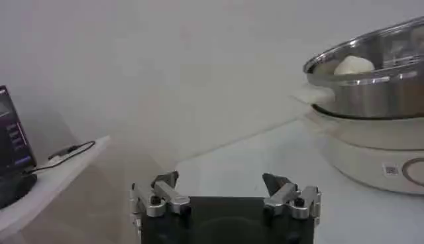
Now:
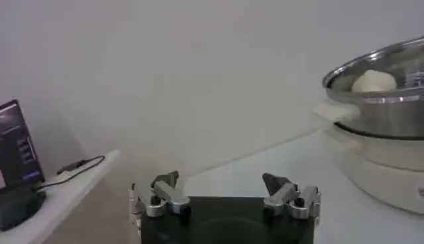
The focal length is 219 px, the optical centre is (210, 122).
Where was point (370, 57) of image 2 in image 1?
[350, 44]
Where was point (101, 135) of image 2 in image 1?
[92, 122]
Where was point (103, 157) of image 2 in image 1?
[93, 142]
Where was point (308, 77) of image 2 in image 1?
[295, 65]
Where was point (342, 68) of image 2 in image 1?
[323, 55]
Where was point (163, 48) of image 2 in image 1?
[152, 34]
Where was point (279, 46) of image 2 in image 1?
[267, 33]
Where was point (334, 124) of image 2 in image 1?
[313, 108]
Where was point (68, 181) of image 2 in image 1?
[59, 165]
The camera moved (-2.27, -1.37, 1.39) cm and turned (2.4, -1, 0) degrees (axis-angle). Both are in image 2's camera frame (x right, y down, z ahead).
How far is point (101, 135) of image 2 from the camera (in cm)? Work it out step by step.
Same point in image 1: (92, 122)
Lens distortion: small
Corrected for the turn = (92, 122) rotated by (-2.4, 1, 0) degrees = (97, 131)
Shift in x = 97 - 101 = -4 px, too small to triangulate
Depth ≈ 77.9 cm
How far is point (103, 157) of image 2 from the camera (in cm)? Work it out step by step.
Same point in image 1: (93, 142)
Lens distortion: small
Corrected for the turn = (93, 142) rotated by (-2.4, 1, 0) degrees = (97, 151)
Shift in x = 97 - 103 = -6 px, too small to triangulate
Depth ≈ 64.0 cm
